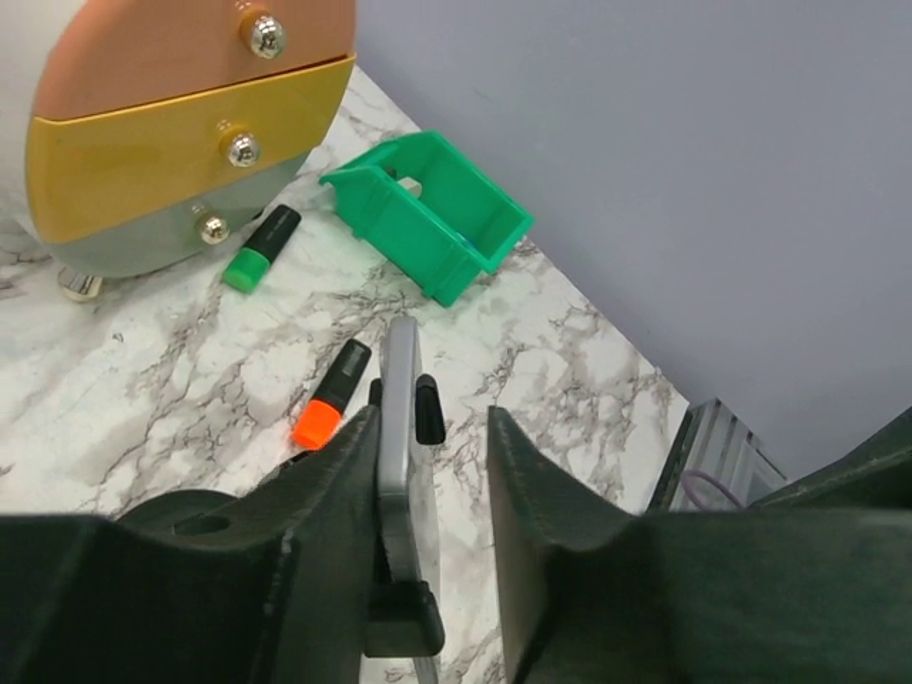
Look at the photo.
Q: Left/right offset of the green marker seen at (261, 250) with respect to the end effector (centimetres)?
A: 15.8 cm left
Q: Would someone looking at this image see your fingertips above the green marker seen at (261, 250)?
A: no
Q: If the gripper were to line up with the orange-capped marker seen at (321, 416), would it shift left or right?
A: left
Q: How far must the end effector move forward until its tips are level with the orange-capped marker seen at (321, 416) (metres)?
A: 0.146 m
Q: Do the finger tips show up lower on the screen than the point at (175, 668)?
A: no
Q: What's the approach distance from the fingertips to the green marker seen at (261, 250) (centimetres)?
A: 27.8 cm
